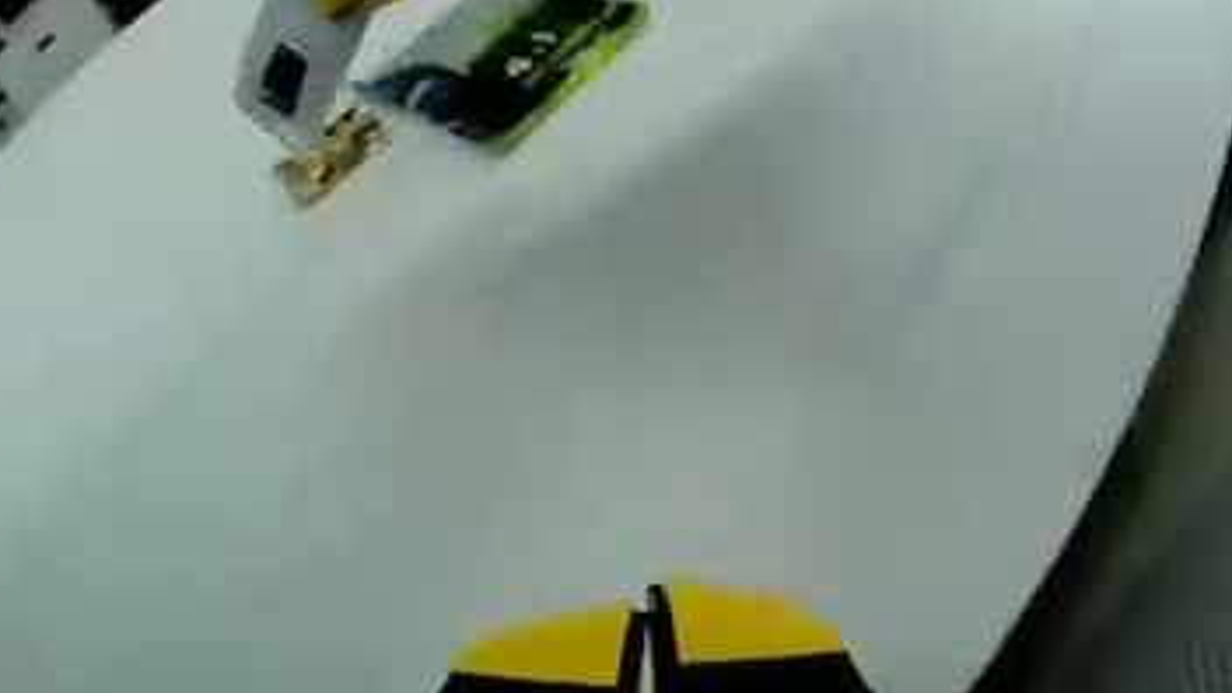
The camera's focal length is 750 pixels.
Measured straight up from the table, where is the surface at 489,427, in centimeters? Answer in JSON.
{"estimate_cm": 0.0}
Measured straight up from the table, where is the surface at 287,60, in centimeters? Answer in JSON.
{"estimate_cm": 10.2}
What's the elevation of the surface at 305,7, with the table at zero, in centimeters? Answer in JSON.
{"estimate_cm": 11.4}
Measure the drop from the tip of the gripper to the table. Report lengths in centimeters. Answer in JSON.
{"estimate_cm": 7.0}
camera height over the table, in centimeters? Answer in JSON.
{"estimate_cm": 19.0}
